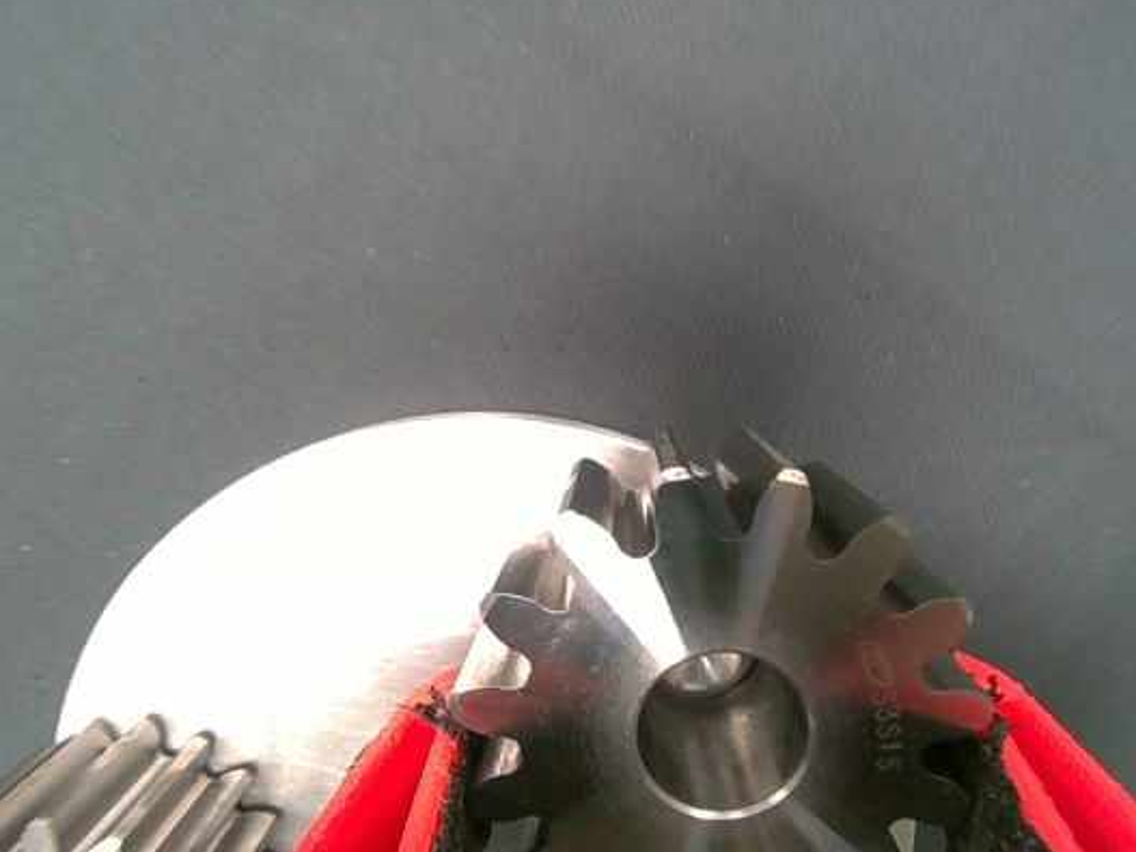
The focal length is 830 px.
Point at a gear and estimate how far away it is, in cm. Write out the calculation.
Position in the image: (733, 622)
Opposite edges: (509, 559), (888, 829)
Span in pixels = √((888 - 509)² + (829 - 559)²) = 465 px
Real span ≈ 4.4 cm
Distance = focal length · real span / span in pixels = 830 · 4.4 / 465 = 7.9 cm
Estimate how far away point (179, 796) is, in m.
0.115
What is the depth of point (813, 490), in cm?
8.4
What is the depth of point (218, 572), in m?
0.119
